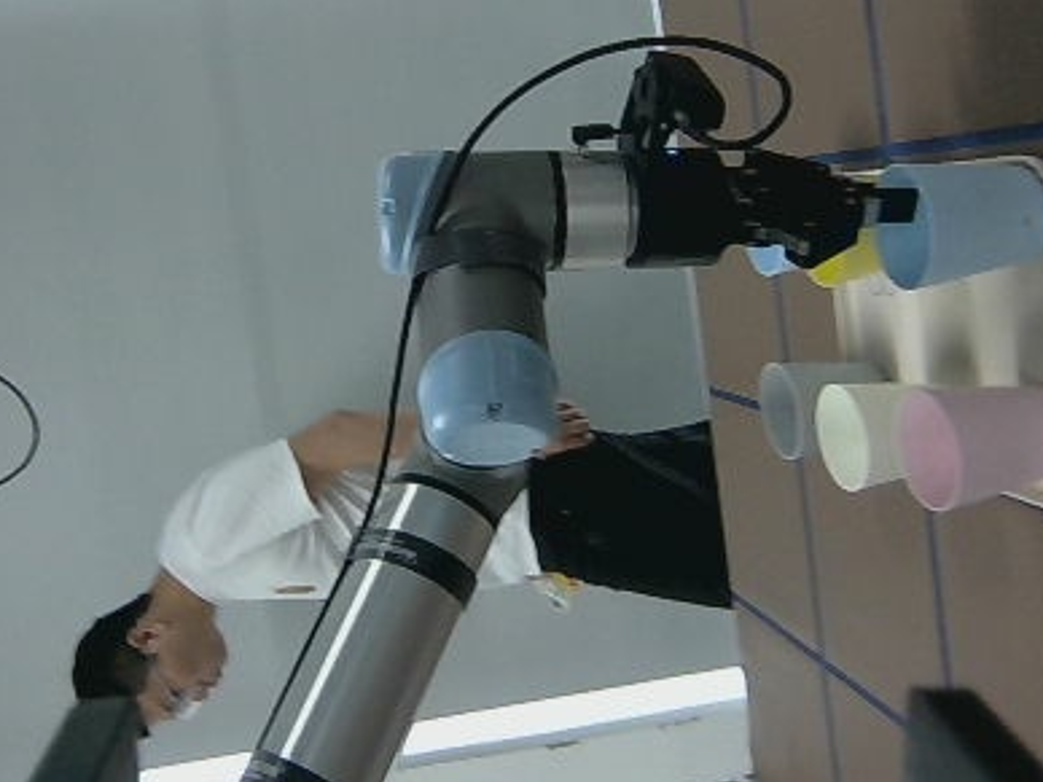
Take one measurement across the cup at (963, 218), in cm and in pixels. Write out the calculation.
Physical span ≈ 6.9 cm
Opposite edges: (960, 162), (966, 275)
Apparent span = sqrt((966 - 960)^2 + (275 - 162)^2) = 113 px
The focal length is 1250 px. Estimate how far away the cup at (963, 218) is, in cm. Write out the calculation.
Depth = focal length * physical span / apparent span = 1250 * 6.9 / 113 = 76.3 cm
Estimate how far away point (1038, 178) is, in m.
0.74
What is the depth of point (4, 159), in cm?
238.1
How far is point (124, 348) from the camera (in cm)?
240.4
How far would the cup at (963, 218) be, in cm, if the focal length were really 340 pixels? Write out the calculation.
Depth = focal length * physical span / apparent span = 340 * 6.9 / 113 = 20.8 cm
